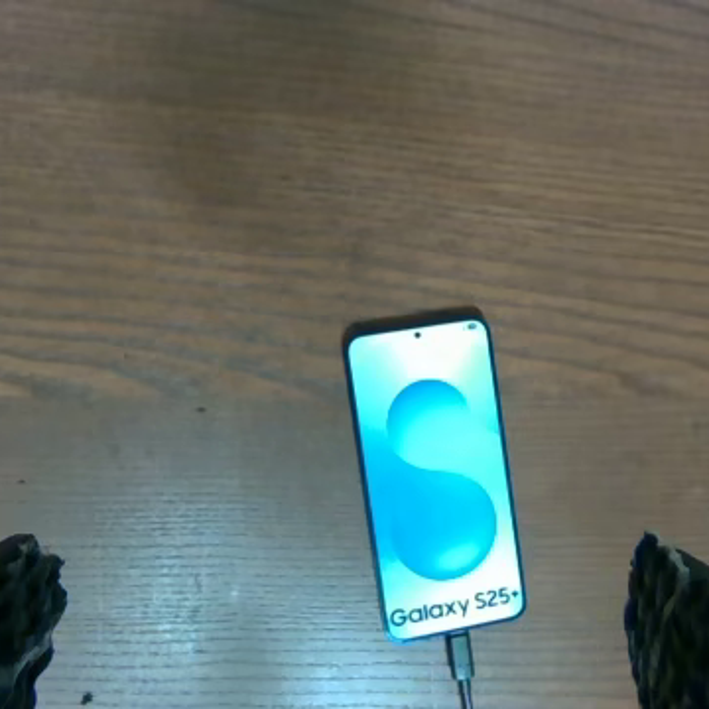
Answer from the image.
**How much length does the phone @ (430, 436) have?
A: 0.159 m B: 0.268 m**
A

